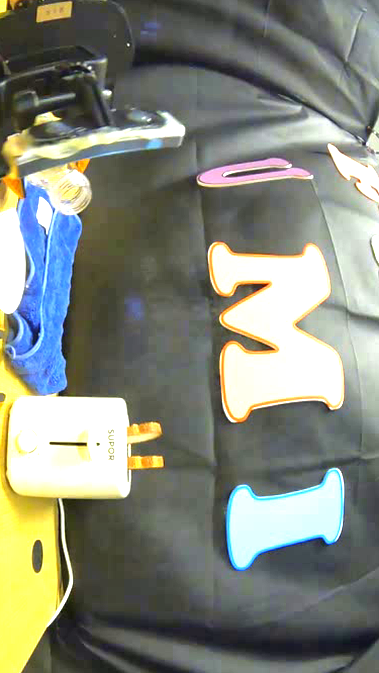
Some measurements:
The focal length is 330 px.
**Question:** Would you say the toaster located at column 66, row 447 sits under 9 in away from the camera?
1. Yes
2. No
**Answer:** 2.

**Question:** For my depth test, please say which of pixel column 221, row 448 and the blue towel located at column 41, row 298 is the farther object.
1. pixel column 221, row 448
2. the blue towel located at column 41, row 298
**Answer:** 1.

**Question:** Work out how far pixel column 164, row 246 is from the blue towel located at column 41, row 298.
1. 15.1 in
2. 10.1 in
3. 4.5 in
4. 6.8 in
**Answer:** 1.

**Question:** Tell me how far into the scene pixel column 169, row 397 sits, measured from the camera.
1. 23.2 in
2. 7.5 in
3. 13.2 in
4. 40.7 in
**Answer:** 1.

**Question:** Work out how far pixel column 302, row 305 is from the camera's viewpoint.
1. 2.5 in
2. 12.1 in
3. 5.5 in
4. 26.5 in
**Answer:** 4.

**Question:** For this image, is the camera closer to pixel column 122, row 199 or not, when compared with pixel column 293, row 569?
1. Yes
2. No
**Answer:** 2.

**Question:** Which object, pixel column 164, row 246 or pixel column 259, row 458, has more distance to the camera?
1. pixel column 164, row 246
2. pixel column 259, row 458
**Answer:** 1.

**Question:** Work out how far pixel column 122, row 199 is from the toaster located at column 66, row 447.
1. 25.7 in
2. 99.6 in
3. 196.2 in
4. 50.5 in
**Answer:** 1.

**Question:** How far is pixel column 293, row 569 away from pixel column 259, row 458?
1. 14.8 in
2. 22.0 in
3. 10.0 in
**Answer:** 3.

